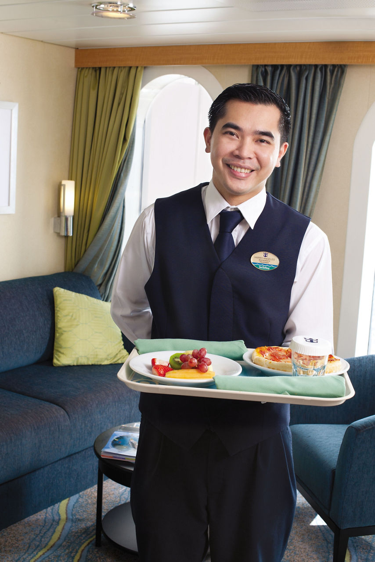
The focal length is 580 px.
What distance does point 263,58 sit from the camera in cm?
368

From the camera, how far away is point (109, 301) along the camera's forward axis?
14.8 ft

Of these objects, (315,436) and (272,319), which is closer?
(272,319)

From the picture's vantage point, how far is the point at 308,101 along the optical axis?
364cm

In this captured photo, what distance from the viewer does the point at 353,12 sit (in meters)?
2.78

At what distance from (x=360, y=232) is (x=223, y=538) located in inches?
102

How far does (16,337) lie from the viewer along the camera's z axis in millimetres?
3605

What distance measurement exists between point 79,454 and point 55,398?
0.33m

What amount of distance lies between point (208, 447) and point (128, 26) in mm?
2734

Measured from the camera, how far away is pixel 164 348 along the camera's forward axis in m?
1.49

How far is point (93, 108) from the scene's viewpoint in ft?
14.4

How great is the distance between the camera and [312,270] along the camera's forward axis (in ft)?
5.16

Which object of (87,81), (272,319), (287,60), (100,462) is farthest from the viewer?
(87,81)

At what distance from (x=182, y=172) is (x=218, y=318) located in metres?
5.19

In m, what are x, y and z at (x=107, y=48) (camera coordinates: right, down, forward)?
(-0.58, -1.68, 4.23)

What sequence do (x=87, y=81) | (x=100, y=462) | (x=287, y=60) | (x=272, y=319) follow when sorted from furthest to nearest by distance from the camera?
(x=87, y=81)
(x=287, y=60)
(x=100, y=462)
(x=272, y=319)

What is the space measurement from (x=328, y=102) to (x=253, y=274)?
8.04 feet

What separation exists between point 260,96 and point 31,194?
3.01 meters

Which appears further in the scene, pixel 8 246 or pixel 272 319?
pixel 8 246

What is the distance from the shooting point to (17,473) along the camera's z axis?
2.80 m

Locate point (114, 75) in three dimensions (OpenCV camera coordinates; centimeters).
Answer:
(-54, -151, 429)

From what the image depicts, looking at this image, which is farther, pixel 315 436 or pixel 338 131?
pixel 338 131

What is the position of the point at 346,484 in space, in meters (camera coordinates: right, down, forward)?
(0.68, 0.86, 2.48)
